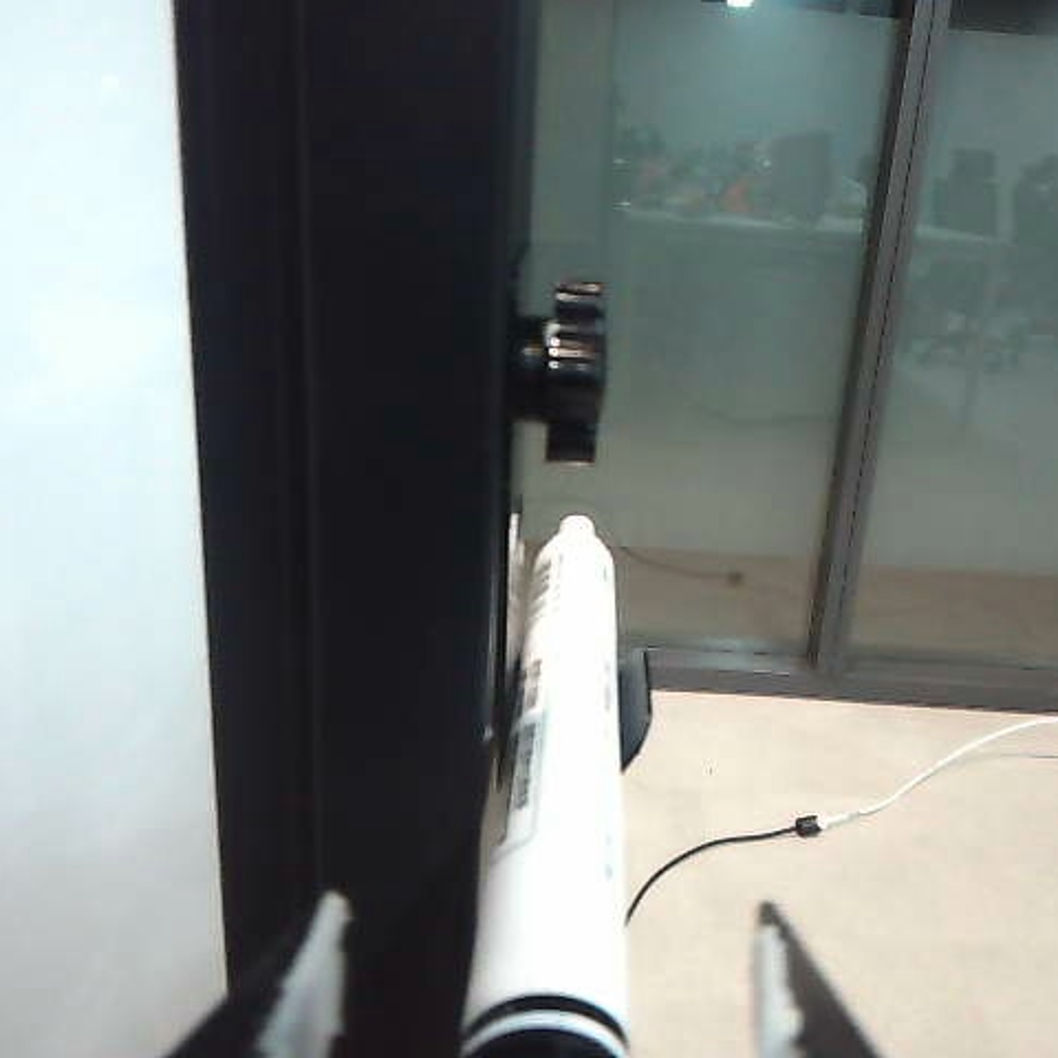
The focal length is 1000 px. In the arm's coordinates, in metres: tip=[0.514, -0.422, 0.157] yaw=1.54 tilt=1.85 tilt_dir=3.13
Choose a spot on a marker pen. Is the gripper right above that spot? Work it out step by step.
Marker pen: pixel (552, 794)
Going straight down, the gripper lands at: (548, 924)
Offset right in the picture ≈ -0.002 m
Offset up in the picture ≈ 0.020 m
Picture right, in the arm's axes = (cos(yaw), sin(yaw)) = (cos(1.54), sin(1.54)) = (0.031, 1.000)
Picture up, in the arm's axes = (-sin(yaw), cos(yaw)) = (-1.000, 0.031)
Move = offset right * picture right + offset up * picture up = -0.002 * (0.031, 1.000) + 0.020 * (-1.000, 0.031) = (-0.020, -0.001) m
Goal = tip + move = (0.514, -0.422) + (-0.020, -0.001) = (0.494, -0.423) m
Length of the move = sqrt((-0.020)^2 + (-0.001)^2) = 0.02002 m
Lined up (within 0.02 m)? 0.02002 >= 0.02, so no
